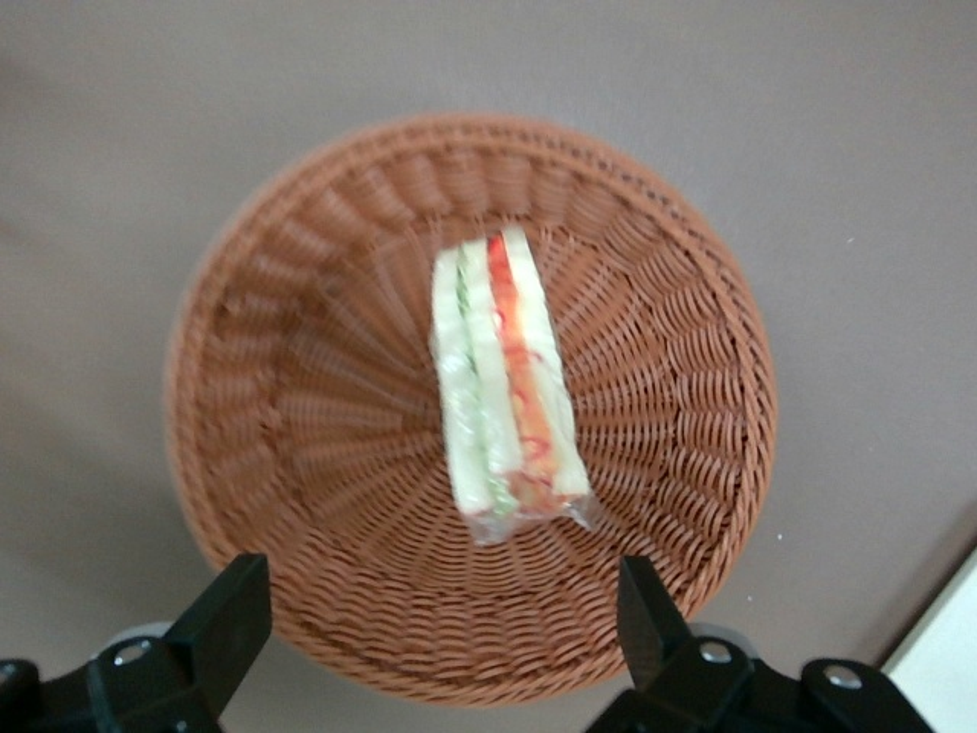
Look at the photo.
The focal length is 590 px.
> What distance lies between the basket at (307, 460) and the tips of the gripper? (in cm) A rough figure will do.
19
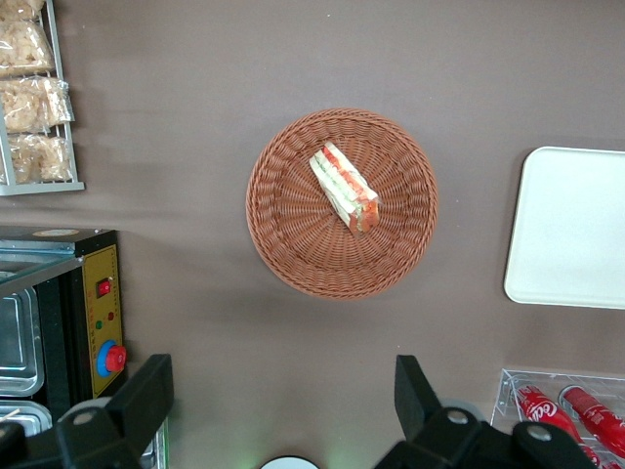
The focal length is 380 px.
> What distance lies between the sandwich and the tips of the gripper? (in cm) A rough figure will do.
38
